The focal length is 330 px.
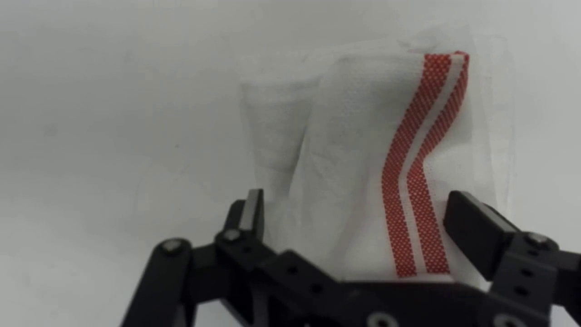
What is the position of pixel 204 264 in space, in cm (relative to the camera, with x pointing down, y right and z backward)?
(3.2, -2.8, -10.8)

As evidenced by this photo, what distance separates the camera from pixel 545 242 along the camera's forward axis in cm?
11.2

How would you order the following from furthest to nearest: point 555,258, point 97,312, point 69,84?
point 97,312 → point 69,84 → point 555,258

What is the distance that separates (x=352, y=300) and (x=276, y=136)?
0.119m

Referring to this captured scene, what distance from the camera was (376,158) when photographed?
16.7 centimetres

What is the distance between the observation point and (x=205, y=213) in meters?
0.192

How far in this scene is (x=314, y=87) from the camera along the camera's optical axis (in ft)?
0.586

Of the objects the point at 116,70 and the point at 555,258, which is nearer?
the point at 555,258

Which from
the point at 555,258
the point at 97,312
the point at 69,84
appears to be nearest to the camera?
the point at 555,258

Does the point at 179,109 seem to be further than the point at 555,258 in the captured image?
Yes

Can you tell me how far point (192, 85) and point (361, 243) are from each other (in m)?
0.124

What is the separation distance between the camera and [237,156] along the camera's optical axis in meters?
0.189

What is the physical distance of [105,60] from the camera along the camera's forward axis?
17.3 centimetres

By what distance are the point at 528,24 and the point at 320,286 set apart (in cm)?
21.0

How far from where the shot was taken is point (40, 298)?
0.618 feet

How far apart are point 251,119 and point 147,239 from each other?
9.1 cm

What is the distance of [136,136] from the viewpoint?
0.594ft

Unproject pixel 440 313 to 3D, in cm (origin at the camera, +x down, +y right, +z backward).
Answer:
(3.8, 3.8, -8.4)

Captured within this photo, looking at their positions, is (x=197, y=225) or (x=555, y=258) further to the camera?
(x=197, y=225)

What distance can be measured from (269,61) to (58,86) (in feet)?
0.361

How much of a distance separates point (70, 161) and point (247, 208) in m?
0.111

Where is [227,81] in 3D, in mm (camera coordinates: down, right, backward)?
(-46, -35, -182)

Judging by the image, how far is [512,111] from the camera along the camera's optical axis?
0.201m
